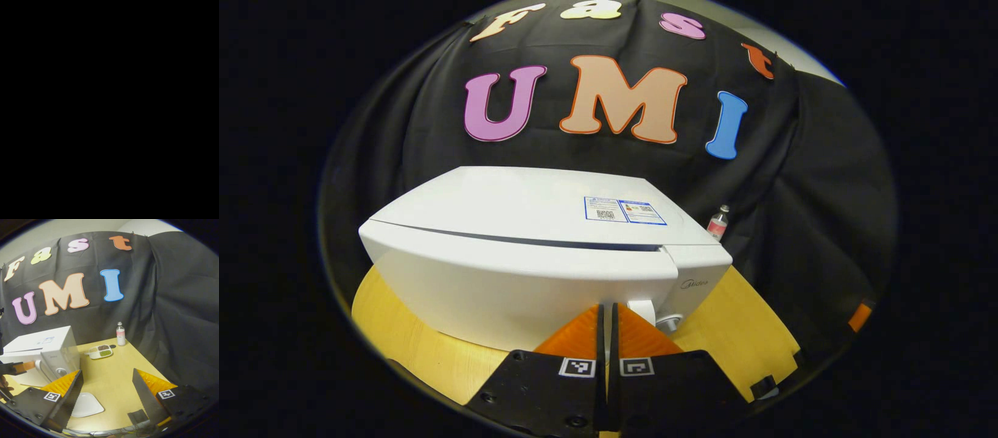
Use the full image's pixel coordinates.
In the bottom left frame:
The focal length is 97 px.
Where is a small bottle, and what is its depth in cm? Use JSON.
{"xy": [120, 333], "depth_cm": 66.3}
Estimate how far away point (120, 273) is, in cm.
63.2
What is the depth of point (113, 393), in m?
0.32
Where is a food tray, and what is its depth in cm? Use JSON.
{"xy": [100, 351], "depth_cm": 65.2}
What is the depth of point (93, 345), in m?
0.77
